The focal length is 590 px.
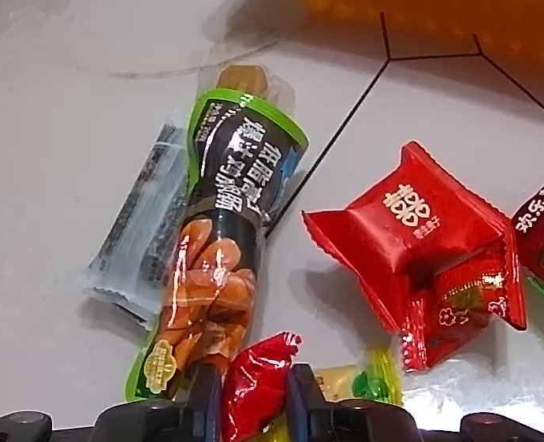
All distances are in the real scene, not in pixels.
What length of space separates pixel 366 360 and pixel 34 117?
21.9 centimetres

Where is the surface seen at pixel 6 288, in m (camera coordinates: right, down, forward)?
(-0.115, 0.029, 0.237)

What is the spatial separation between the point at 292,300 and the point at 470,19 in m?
0.158

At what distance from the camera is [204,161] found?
0.206m

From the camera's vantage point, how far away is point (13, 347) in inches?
8.63

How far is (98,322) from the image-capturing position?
0.718 ft

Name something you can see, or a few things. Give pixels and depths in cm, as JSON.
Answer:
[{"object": "long green-and-black sausage pouch", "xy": [221, 235], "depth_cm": 18.7}, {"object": "small yellow-green candy", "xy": [360, 381], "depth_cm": 17.3}, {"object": "grey-blue sachet", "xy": [139, 227], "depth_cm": 20.9}, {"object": "empty orange ribbed plastic tray", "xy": [515, 6], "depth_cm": 23.0}, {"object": "small red twisted candy wrapper", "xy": [254, 386], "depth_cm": 13.8}]

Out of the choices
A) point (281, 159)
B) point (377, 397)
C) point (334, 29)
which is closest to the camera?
point (377, 397)

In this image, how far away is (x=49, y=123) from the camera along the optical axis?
0.958 ft

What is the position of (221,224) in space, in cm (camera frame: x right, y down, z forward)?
(-1.6, 0.1, 18.9)

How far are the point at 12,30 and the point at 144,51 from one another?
0.403 feet

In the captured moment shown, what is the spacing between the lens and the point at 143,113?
0.281 metres

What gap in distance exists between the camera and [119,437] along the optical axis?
0.082 meters

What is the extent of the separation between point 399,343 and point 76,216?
0.488ft

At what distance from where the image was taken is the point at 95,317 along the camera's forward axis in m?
0.221

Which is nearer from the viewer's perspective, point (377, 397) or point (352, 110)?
point (377, 397)

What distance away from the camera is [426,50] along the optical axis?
10.66 inches

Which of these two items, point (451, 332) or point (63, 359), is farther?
point (63, 359)
